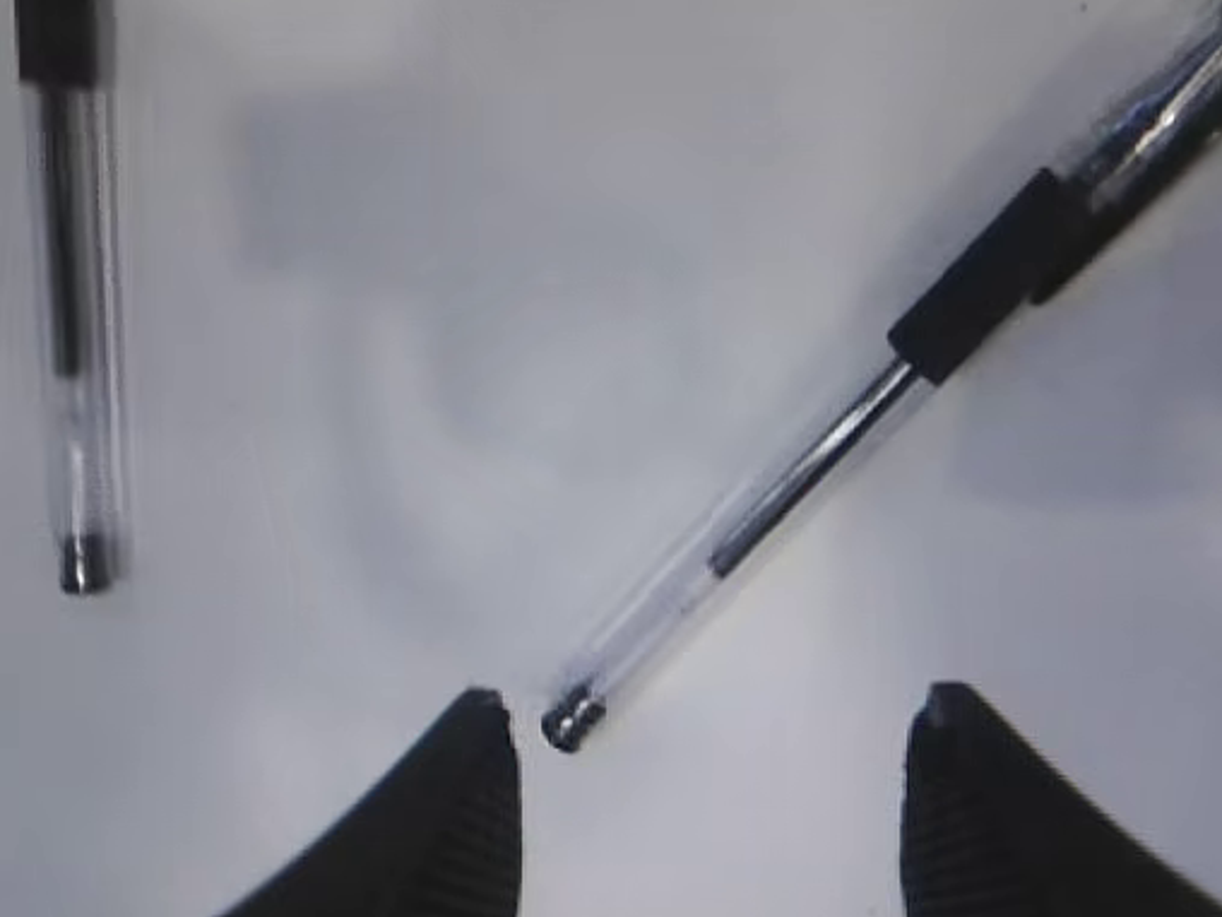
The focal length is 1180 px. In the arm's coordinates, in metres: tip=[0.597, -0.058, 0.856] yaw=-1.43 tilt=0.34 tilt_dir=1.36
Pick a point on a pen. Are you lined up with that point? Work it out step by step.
Pen: at (73, 191)
Spot straight below the gripper: (822, 526)
Error right in the picture ~ -0.126 m
Error up in the picture ~ 0.045 m
Picture right, in the arm's axes = (cos(yaw), sin(yaw)) = (cos(-1.43), sin(-1.43)) = (0.140, -0.990)
Picture up, in the arm's axes = (-sin(yaw), cos(yaw)) = (0.990, 0.140)
Move = error right * picture right + error up * picture up = -0.126 * (0.140, -0.990) + 0.045 * (0.990, 0.140) = (0.027, 0.131) m
Goal = tip + move = (0.597, -0.058) + (0.027, 0.131) = (0.624, 0.073) m
Length of the move = sqrt(0.027**2 + 0.131**2) = 0.134 m
Lined up (within 0.02 m)? 0.134 >= 0.02, so no
